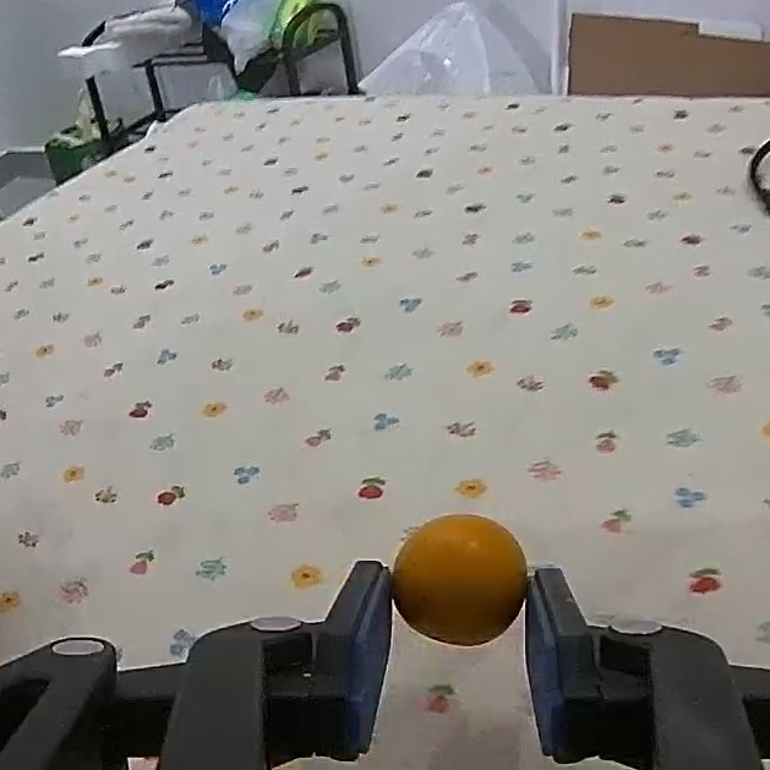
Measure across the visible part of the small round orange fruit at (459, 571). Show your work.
Real size ≈ 2.0 cm
Opposite edges: (459, 514), (459, 645)
Size in the image = 645 − 514 = 131 px
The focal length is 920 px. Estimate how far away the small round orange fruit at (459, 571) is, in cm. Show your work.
Distance from the camera = focal length × real size ÷ size in the image = 920 × 2.0 ÷ 131 = 14.0 cm
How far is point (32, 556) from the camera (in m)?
0.22
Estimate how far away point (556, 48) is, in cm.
162.2
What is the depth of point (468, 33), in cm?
152.9
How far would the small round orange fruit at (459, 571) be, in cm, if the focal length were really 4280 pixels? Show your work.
Distance from the camera = focal length × real size ÷ size in the image = 4280 × 2.0 ÷ 131 = 65.3 cm
